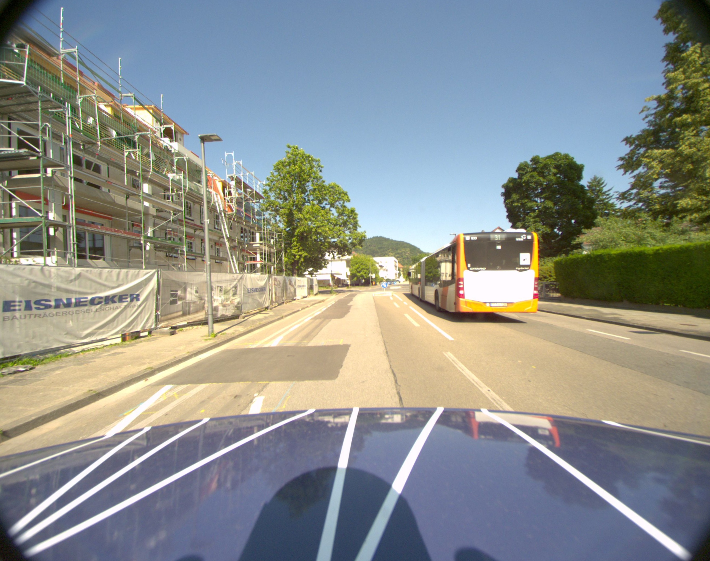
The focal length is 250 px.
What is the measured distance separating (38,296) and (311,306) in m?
13.0

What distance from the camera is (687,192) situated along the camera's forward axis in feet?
41.5

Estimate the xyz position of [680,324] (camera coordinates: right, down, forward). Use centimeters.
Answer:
(955, 122, 735)

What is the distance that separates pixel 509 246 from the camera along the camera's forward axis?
24.3 ft

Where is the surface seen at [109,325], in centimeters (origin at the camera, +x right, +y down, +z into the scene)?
(-626, 107, 631)

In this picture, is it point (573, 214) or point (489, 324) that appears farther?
point (573, 214)

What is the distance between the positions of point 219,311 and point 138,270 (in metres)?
5.96

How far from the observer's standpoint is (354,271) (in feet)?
203

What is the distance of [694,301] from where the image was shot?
8.25 meters

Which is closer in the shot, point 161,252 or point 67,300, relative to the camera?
point 67,300

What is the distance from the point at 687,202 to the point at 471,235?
13.3 metres

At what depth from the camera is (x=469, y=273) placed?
24.7 feet

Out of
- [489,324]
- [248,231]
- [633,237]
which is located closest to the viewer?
[489,324]

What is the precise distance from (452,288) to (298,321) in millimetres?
6605

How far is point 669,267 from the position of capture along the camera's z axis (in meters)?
8.73

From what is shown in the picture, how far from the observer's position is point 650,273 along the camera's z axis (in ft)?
30.8

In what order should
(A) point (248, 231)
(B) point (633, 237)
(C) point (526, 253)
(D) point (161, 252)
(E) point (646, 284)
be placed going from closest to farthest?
(C) point (526, 253) < (E) point (646, 284) < (B) point (633, 237) < (D) point (161, 252) < (A) point (248, 231)

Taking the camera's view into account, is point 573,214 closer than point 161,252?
No

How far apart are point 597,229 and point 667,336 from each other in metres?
8.16

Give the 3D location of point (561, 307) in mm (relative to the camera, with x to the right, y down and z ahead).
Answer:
(9911, 1160, 12063)

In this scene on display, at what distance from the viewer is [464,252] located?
7626 millimetres

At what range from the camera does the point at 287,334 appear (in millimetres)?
8310

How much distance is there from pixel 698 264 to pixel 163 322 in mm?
17104
